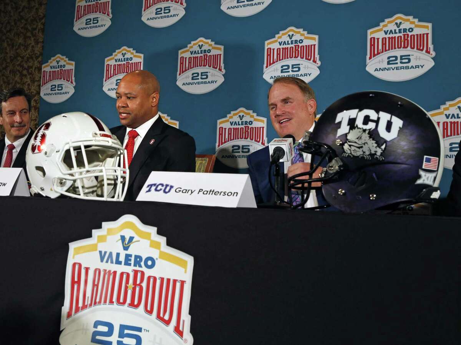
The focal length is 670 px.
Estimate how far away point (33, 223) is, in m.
1.46
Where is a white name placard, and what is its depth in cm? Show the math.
Location: (198, 189)
Edge pixels: (143, 186), (252, 191)
Apparent size = sqrt((252 - 143)**2 + (191 - 186)**2) = 109 px
Actual size ~ 22.9 cm
Depth = focal length * actual size / apparent size = 670 * 22.9 / 109 = 140.8 cm
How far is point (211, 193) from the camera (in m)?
1.39
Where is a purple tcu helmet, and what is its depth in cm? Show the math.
Location: (377, 151)
Edge pixels: (304, 140), (442, 164)
Apparent size = sqrt((442 - 304)**2 + (164 - 140)**2) = 140 px
Actual size ~ 29.9 cm
Depth = focal length * actual size / apparent size = 670 * 29.9 / 140 = 143.1 cm
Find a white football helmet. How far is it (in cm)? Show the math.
Location: (76, 159)
Edge pixels: (29, 143), (128, 176)
Apparent size = sqrt((128 - 29)**2 + (176 - 143)**2) = 104 px
Actual size ~ 27.1 cm
Depth = focal length * actual size / apparent size = 670 * 27.1 / 104 = 174.6 cm
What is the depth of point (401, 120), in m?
1.42
